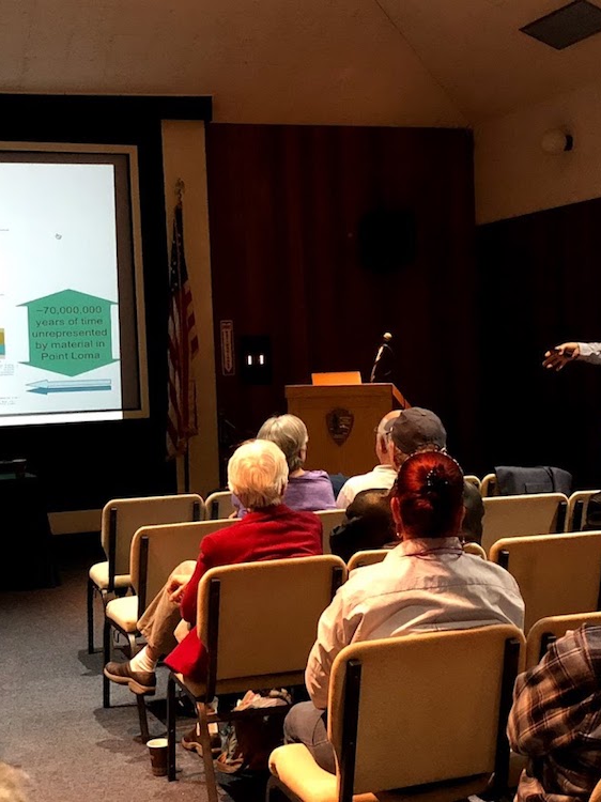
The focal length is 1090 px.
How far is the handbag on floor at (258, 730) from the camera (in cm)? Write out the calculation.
Edge pixels: (261, 692), (240, 773)
True span ≈ 26.9 cm
Span in the image = sqrt((261 - 240)^2 + (773 - 692)^2) = 84 px
Depth = focal length * true span / span in the image = 1090 * 26.9 / 84 = 349.1 cm
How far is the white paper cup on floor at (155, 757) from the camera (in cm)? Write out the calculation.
Edge pixels: (156, 737), (159, 777)
True span ≈ 13.2 cm
Span in the image = sqrt((159 - 156)^2 + (777 - 737)^2) = 40 px
Depth = focal length * true span / span in the image = 1090 * 13.2 / 40 = 359.7 cm
